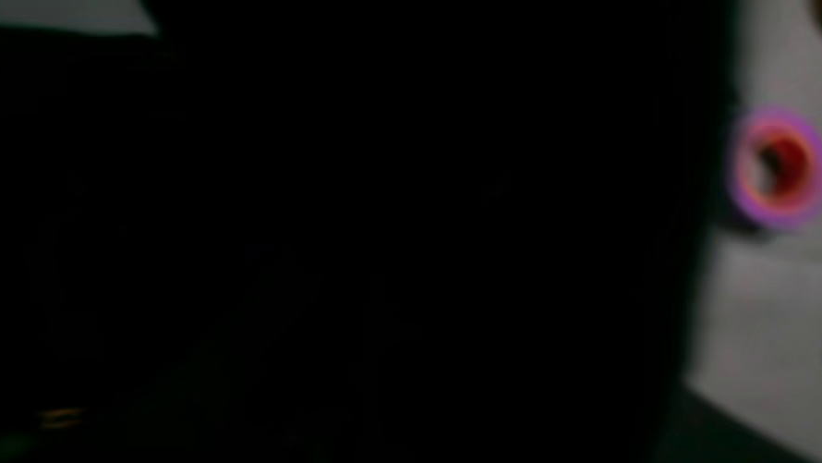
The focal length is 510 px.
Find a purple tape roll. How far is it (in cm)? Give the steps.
Location: (777, 140)
Edges: (772, 228), (788, 111)
Size in the image = sqrt((788 - 772)^2 + (228 - 111)^2) = 118 px
True size: about 5.5 cm
Depth = focal length * true size / size in the image = 510 * 5.5 / 118 = 23.8 cm
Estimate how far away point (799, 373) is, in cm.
24.6
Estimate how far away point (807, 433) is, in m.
0.246
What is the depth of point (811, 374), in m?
0.247
